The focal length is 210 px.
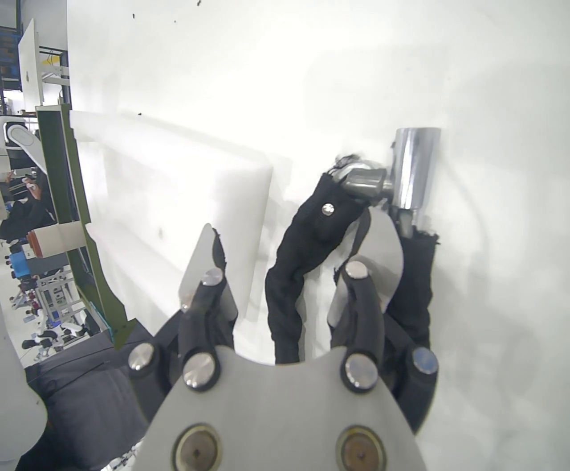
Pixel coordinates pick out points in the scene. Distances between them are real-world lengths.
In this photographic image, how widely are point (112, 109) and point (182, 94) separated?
15.2cm

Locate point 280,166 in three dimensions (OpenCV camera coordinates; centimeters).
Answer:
(-0.2, -4.1, 14.6)

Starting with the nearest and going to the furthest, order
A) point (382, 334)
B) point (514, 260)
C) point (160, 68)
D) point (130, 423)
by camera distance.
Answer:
1. point (382, 334)
2. point (514, 260)
3. point (160, 68)
4. point (130, 423)

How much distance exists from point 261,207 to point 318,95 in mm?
80

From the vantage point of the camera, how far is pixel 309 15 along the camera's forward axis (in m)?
0.11

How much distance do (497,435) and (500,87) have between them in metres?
0.19

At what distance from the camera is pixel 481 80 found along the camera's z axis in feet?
0.27

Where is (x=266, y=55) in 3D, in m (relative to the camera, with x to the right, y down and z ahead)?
(-0.011, -0.107, 0.129)

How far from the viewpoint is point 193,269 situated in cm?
9.6

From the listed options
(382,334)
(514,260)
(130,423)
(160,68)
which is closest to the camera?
(382,334)

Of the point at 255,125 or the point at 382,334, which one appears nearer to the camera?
the point at 382,334

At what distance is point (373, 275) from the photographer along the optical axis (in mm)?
86

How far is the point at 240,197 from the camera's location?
0.440ft

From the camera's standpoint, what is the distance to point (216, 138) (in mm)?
168

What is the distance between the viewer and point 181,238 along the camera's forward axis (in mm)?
212

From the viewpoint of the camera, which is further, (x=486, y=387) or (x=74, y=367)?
(x=74, y=367)

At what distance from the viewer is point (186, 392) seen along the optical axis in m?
0.05

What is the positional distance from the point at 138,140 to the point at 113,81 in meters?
0.17

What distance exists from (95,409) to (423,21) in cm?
104.1

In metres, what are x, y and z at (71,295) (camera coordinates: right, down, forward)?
(-4.663, 1.512, 4.358)

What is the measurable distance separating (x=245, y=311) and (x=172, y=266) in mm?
97

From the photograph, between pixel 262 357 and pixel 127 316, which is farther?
pixel 127 316

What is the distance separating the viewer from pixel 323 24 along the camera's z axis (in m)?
0.11
